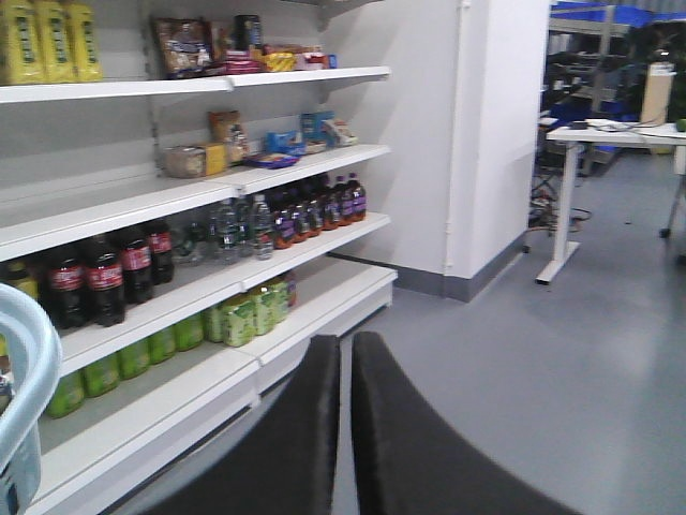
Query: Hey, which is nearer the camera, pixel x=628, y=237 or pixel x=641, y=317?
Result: pixel x=641, y=317
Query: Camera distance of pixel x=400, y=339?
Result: 6.8 feet
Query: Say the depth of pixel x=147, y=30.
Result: 5.1 feet
